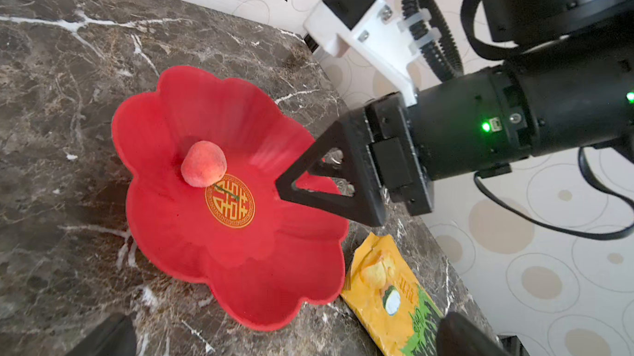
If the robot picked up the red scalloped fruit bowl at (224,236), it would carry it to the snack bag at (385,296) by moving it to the right in the frame.
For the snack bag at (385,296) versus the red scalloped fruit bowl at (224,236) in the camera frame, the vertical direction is down.
